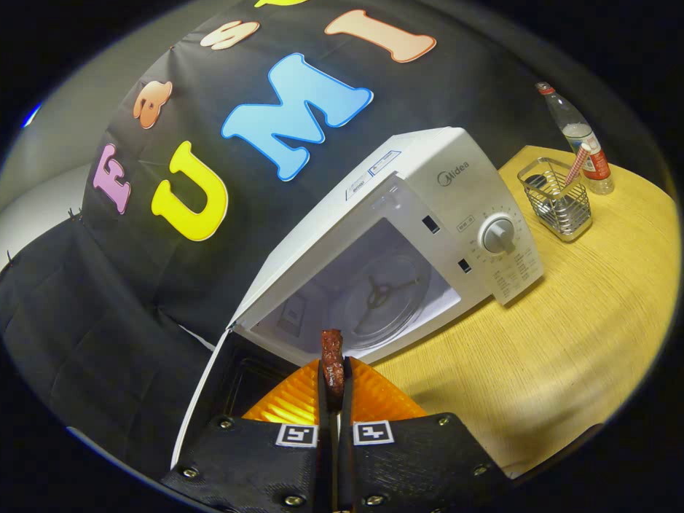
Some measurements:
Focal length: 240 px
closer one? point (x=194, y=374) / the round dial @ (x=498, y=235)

round dial @ (x=498, y=235)

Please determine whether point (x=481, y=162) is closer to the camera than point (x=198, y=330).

yes

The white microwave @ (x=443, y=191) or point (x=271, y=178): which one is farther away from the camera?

point (x=271, y=178)

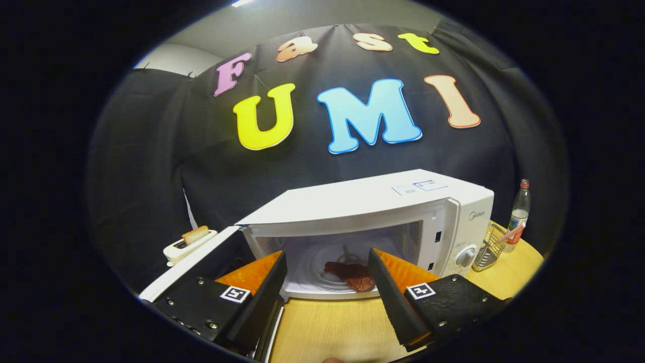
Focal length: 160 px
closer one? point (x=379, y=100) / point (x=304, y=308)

point (x=304, y=308)

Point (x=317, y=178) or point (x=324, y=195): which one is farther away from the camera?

point (x=317, y=178)

